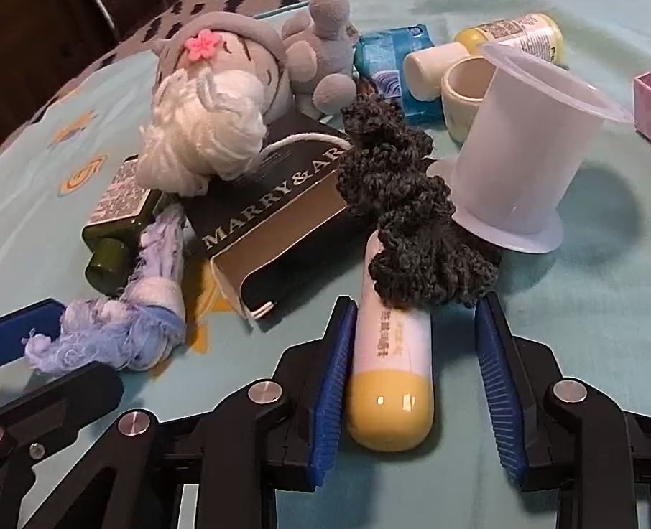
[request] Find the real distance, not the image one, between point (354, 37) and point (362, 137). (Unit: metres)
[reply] About 0.167 metres.
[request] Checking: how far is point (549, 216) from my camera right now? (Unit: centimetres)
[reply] About 11.4 centimetres.
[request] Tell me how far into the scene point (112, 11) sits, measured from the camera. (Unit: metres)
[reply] About 1.226 metres.
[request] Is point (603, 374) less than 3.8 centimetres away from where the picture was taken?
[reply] No.
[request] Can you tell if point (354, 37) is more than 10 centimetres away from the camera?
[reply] Yes.
